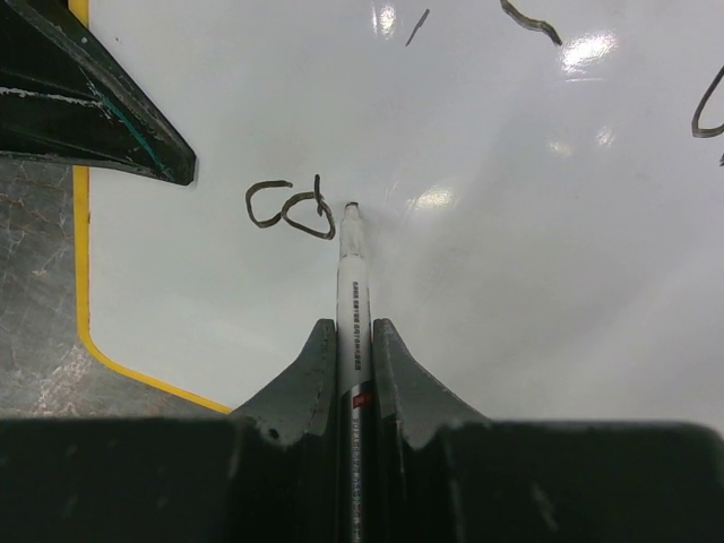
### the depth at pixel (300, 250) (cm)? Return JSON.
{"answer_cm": 19.6}

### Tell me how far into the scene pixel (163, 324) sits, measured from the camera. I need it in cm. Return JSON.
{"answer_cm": 23.8}

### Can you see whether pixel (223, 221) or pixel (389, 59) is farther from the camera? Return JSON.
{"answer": "pixel (223, 221)"}

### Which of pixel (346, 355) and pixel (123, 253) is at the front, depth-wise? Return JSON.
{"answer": "pixel (346, 355)"}

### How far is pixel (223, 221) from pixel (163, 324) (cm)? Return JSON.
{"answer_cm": 7.7}

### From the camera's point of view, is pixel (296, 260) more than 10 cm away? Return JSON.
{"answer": true}

